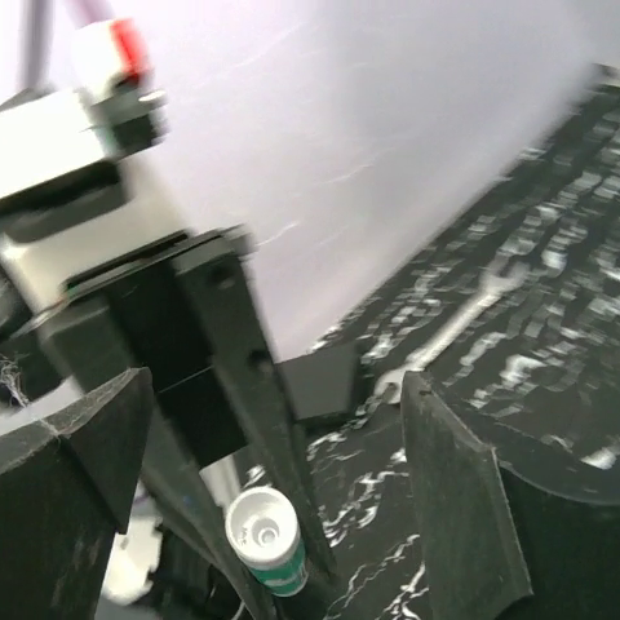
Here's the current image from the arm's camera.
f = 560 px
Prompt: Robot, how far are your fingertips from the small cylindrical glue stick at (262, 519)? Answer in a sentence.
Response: The distance from the fingertips to the small cylindrical glue stick at (262, 519) is 4.0 cm.

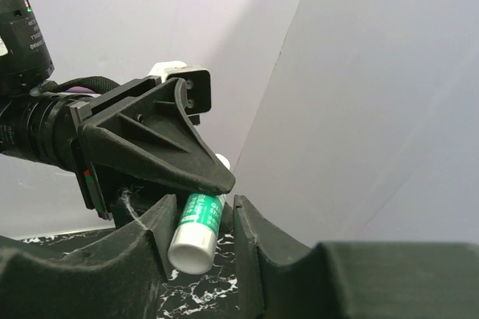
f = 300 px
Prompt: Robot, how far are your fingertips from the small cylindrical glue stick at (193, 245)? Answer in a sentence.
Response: The distance from the fingertips to the small cylindrical glue stick at (193, 245) is 3.3 cm.

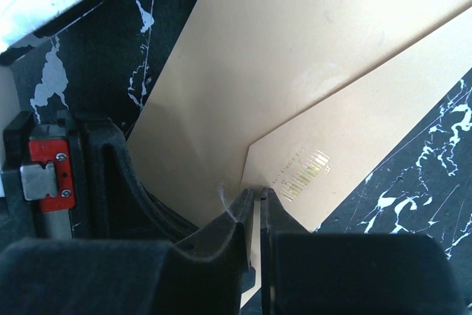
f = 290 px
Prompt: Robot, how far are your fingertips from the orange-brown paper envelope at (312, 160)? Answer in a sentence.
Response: The distance from the fingertips to the orange-brown paper envelope at (312, 160) is 3.4 cm.

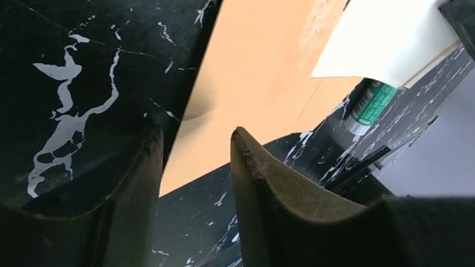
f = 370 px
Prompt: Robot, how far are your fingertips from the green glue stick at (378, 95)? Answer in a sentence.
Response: The distance from the fingertips to the green glue stick at (378, 95) is 19.7 cm.

